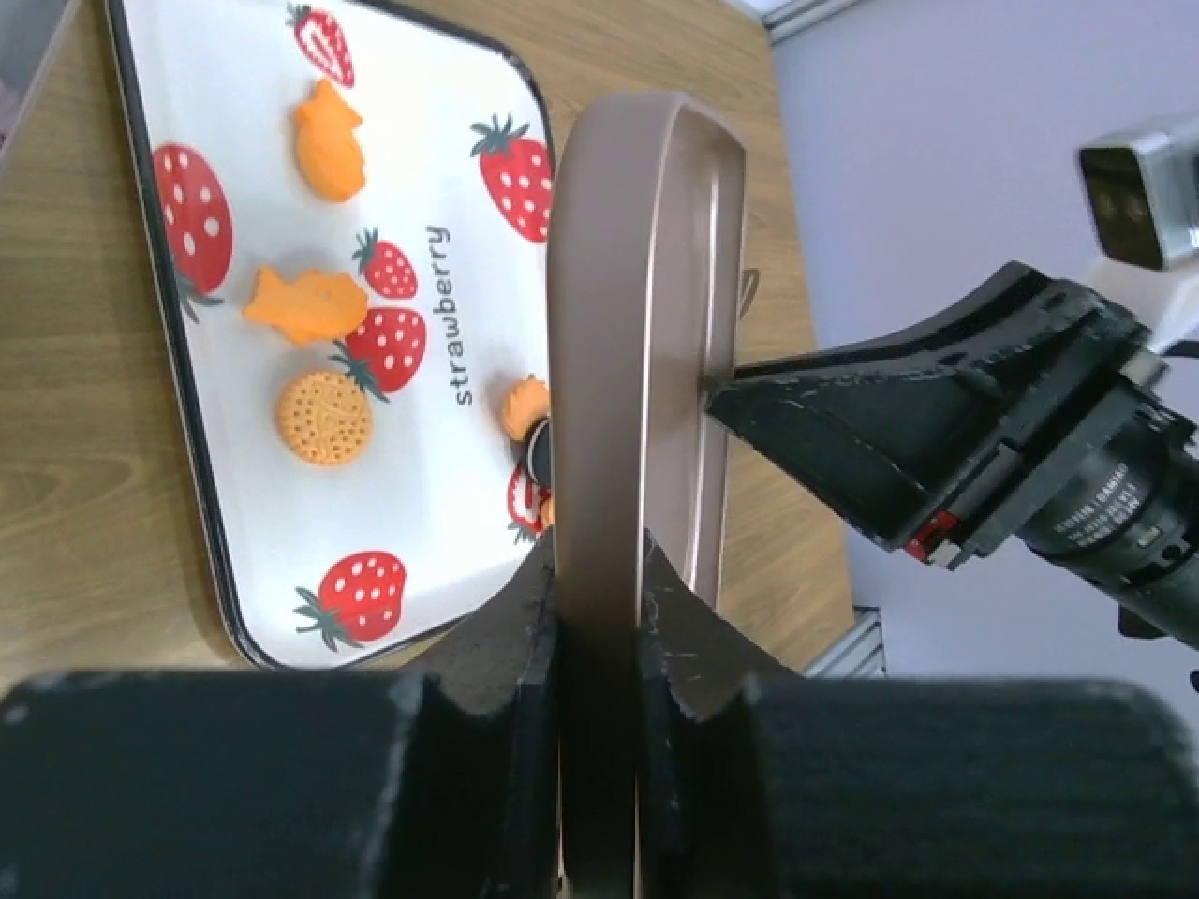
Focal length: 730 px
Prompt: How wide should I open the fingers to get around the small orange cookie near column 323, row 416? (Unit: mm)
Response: 47 millimeters.

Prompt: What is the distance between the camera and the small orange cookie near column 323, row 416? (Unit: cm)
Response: 36.0 centimeters.

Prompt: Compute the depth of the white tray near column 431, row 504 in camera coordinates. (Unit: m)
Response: 0.420 meters.

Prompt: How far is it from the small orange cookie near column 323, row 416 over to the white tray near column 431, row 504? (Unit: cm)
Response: 8.6 centimeters.

